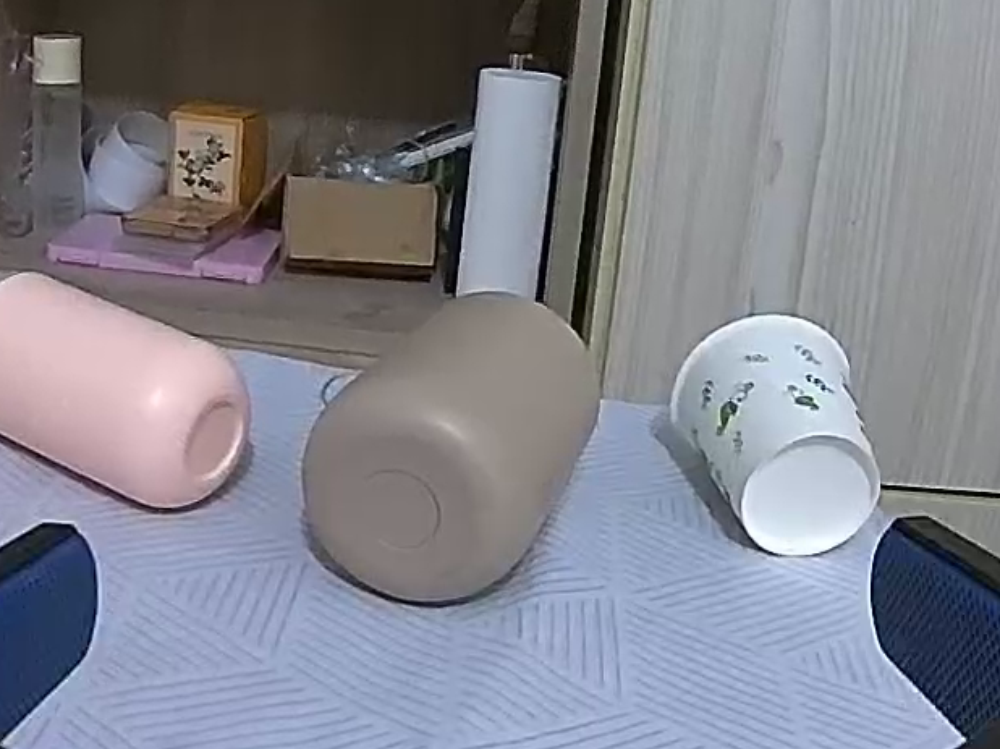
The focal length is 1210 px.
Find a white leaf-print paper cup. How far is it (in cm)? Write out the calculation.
Position in the image: (779, 435)
Endpoints: (700, 459), (859, 414)
Apparent size = sqrt((859 - 700)**2 + (459 - 414)**2) = 165 px
True size ~ 6.1 cm
Depth = focal length * true size / apparent size = 1210 * 6.1 / 165 = 44.7 cm
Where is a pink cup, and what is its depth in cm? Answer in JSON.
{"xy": [99, 408], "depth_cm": 39.1}
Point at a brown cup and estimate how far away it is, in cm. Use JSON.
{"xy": [445, 448], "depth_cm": 34.4}
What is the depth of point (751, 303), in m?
0.75
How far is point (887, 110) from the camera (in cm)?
70.8
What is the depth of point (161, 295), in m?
0.86
